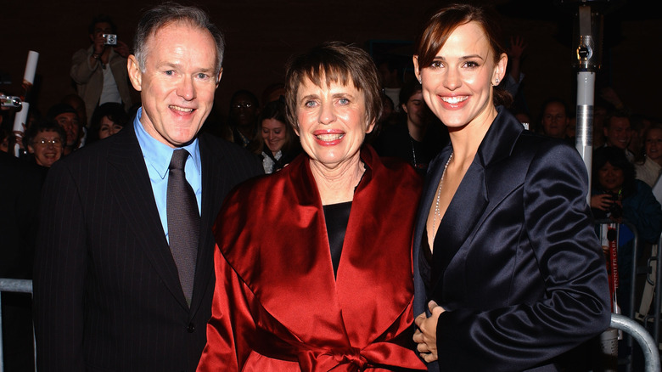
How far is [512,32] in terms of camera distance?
9.22 meters

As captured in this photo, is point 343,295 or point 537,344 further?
point 343,295

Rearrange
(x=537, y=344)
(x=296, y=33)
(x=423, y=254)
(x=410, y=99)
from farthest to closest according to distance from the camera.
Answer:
(x=296, y=33)
(x=410, y=99)
(x=423, y=254)
(x=537, y=344)

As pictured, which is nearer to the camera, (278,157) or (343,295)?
(343,295)

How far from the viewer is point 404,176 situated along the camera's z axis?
7.83 feet

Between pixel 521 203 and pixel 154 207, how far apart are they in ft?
3.92

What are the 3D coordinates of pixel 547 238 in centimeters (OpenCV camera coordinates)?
(57, 14, 162)

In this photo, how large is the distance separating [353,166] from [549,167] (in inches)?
34.7

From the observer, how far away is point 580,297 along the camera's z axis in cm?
158

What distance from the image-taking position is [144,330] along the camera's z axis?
2070 mm

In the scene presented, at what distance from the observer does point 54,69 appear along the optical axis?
27.1 ft

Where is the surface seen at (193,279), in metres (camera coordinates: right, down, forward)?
(-0.48, 0.33, 2.15)

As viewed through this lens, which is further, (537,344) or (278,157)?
(278,157)

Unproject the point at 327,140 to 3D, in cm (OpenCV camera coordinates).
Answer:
(-1, -17, 226)

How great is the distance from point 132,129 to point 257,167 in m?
0.55

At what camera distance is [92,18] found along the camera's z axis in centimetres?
820

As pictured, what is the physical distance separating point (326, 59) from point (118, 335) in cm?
120

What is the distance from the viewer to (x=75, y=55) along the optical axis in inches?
272

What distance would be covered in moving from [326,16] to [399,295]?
718 centimetres

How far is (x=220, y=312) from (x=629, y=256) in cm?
378

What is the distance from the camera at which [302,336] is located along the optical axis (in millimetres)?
2102

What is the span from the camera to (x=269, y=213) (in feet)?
7.51

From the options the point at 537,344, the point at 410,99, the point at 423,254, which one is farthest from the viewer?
the point at 410,99
